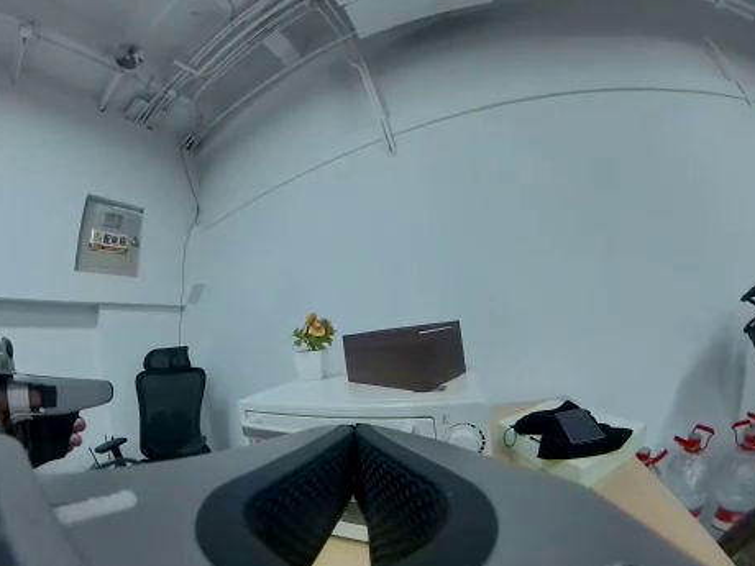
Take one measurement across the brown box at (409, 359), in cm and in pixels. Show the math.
Physical span ≈ 22.5 cm
Edges: (346, 368), (463, 353)
Apparent span = √((463 − 346)² + (368 − 353)²) = 118 px
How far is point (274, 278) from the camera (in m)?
1.454
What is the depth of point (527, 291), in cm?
91.2
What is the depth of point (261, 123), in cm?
159.6
